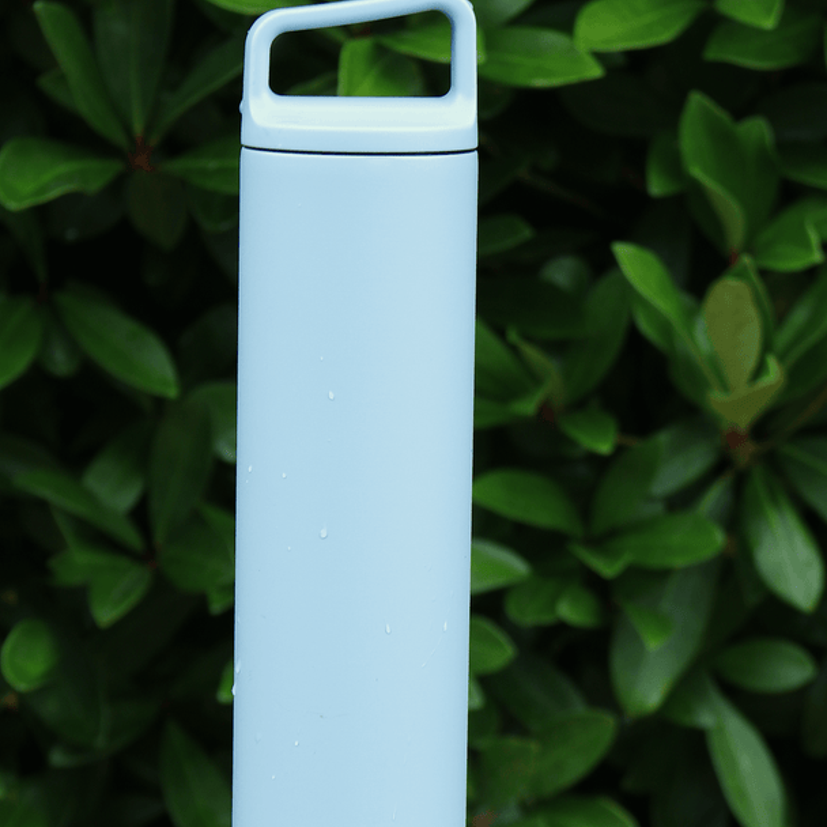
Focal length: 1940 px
What's the as-the-crow-flies distance from the spot at (391, 641) to the bottle lid at (362, 110)? (Unit: metres) Just the number.
0.151
How far is the light blue water bottle at (355, 469) from where the picture was taken? (Unit: metres) Just the number.
0.545
How far away does the spot at (312, 751) sit from the point where this was shot? (Unit: metres) Just the number.
0.557
